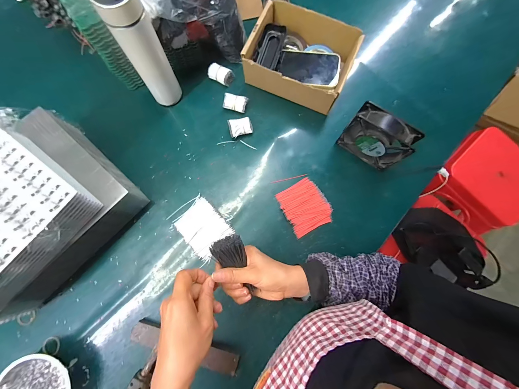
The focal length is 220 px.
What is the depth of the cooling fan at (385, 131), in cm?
44.3
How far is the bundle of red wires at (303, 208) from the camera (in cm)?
47.1
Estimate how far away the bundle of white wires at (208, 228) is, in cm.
45.7
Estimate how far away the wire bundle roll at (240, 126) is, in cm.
49.4
